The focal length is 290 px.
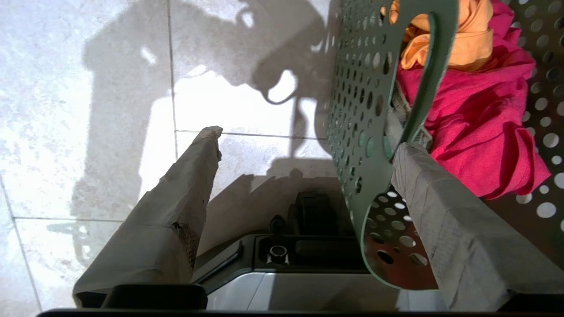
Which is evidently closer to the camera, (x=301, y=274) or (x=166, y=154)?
(x=301, y=274)

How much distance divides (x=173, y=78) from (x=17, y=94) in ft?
0.916

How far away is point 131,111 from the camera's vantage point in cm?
54.7

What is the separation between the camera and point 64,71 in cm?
51.2

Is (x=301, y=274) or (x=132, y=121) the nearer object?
(x=301, y=274)

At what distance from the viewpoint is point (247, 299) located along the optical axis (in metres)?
0.368

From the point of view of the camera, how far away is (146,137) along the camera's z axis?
0.565 meters

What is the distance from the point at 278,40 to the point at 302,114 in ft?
0.483

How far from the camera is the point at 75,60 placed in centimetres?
50.9

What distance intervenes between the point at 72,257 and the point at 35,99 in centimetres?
35.6

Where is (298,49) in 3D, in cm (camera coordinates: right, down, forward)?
(3.4, -21.5, 54.2)

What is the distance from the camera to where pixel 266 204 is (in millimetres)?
634

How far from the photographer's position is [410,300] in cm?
38.8

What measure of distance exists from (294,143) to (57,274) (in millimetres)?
624

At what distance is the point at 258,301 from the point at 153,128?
0.384 m

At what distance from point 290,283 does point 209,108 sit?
14.23 inches

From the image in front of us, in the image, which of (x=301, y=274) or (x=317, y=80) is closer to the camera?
(x=301, y=274)

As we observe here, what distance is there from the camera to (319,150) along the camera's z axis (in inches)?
23.88

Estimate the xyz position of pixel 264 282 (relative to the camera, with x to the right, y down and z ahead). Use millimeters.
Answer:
(-22, 151, 357)

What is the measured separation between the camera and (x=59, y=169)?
1.869 ft

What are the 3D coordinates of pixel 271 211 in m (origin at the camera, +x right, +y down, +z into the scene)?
(-0.022, 0.109, 0.639)
